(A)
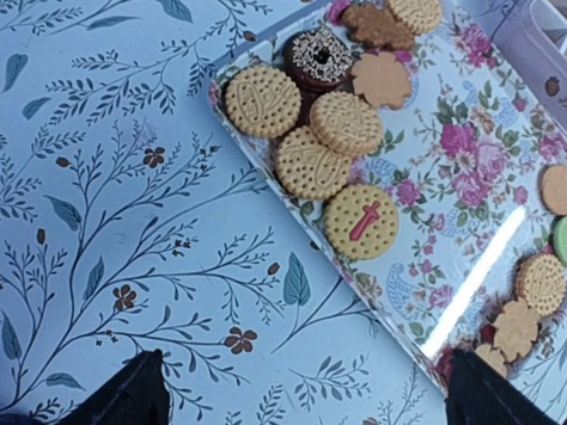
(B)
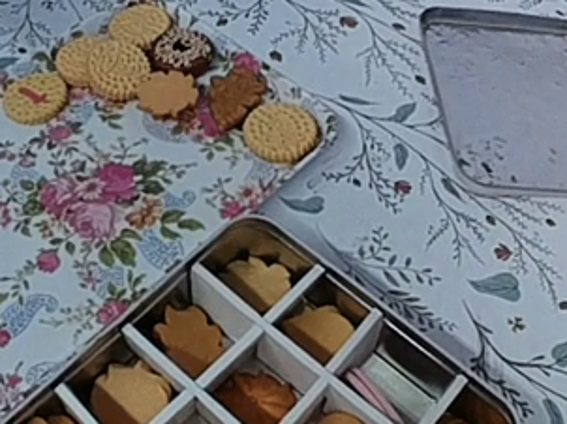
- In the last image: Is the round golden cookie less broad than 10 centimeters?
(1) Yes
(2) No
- 1
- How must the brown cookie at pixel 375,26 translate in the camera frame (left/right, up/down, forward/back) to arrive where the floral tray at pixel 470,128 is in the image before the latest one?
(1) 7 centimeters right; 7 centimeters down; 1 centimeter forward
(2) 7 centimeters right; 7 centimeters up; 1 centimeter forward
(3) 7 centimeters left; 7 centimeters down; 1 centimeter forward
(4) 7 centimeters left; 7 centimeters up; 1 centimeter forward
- 1
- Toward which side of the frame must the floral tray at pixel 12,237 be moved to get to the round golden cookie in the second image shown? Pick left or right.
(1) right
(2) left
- 1
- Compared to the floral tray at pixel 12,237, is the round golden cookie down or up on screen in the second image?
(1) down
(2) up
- 2
